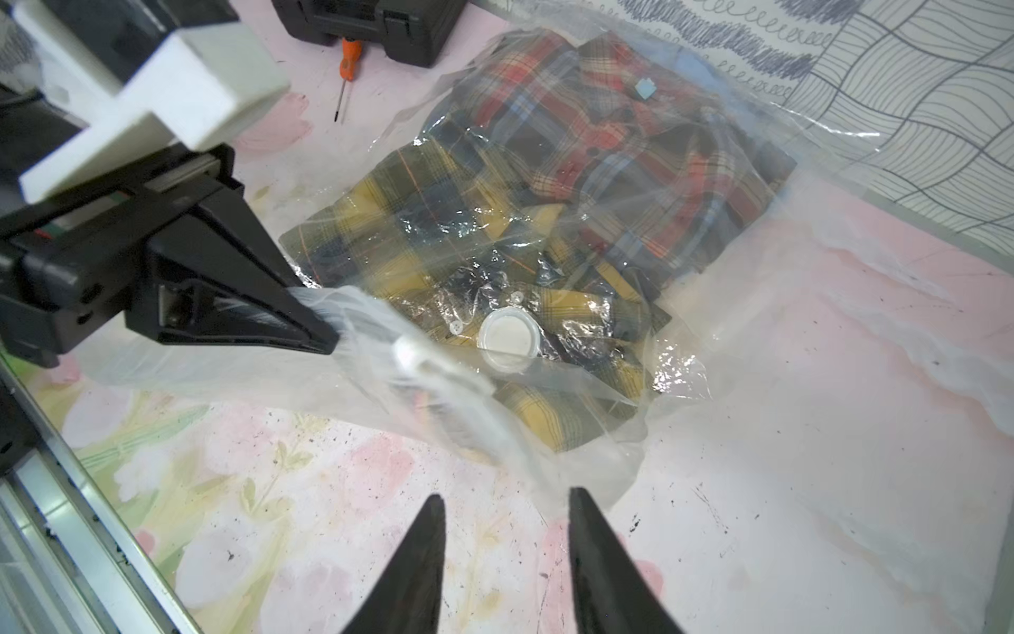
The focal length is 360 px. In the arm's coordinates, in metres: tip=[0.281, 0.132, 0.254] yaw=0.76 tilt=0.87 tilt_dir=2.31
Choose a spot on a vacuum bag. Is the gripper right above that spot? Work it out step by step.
Vacuum bag: pixel (602, 365)
Where the gripper would land: (499, 488)
Error right in the image ≈ 0.089 m
Error up in the image ≈ 0.092 m
Image right, in the arm's axes = (cos(yaw), sin(yaw)) = (cos(0.76), sin(0.76)) = (0.725, 0.689)
Image up, in the arm's axes = (-sin(yaw), cos(yaw)) = (-0.689, 0.725)
Move = error right · image right + error up · image up = 0.089 · (0.725, 0.689) + 0.092 · (-0.689, 0.725) = (0.001, 0.128) m
Goal = tip + move = (0.281, 0.132) + (0.001, 0.128) = (0.282, 0.260) m
Length of the move = √(0.001² + 0.128²) = 0.128 m
Lined up (within 0.02 m)? 0.128 ≥ 0.02, so no
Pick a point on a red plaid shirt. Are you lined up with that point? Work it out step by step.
Red plaid shirt: pixel (576, 109)
Where the gripper would land: (499, 488)
Error right in the image ≈ 0.082 m
Error up in the image ≈ 0.353 m
Image right, in the arm's axes = (cos(yaw), sin(yaw)) = (cos(0.76), sin(0.76)) = (0.725, 0.689)
Image up, in the arm's axes = (-sin(yaw), cos(yaw)) = (-0.689, 0.725)
Move = error right · image right + error up · image up = 0.082 · (0.725, 0.689) + 0.353 · (-0.689, 0.725) = (-0.184, 0.312) m
Goal = tip + move = (0.281, 0.132) + (-0.184, 0.312) = (0.097, 0.444) m
Length of the move = √((-0.184)² + 0.312²) = 0.362 m
Lined up (within 0.02 m)? 0.362 ≥ 0.02, so no
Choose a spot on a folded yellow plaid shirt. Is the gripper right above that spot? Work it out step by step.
Folded yellow plaid shirt: pixel (384, 220)
Where the gripper would land: (499, 488)
Error right in the image ≈ -0.121 m
Error up in the image ≈ 0.237 m
Image right, in the arm's axes = (cos(yaw), sin(yaw)) = (cos(0.76), sin(0.76)) = (0.725, 0.689)
Image up, in the arm's axes = (-sin(yaw), cos(yaw)) = (-0.689, 0.725)
Move = error right · image right + error up · image up = -0.121 · (0.725, 0.689) + 0.237 · (-0.689, 0.725) = (-0.251, 0.088) m
Goal = tip + move = (0.281, 0.132) + (-0.251, 0.088) = (0.030, 0.220) m
Length of the move = √((-0.251)² + 0.088²) = 0.266 m
Lined up (within 0.02 m)? 0.266 ≥ 0.02, so no
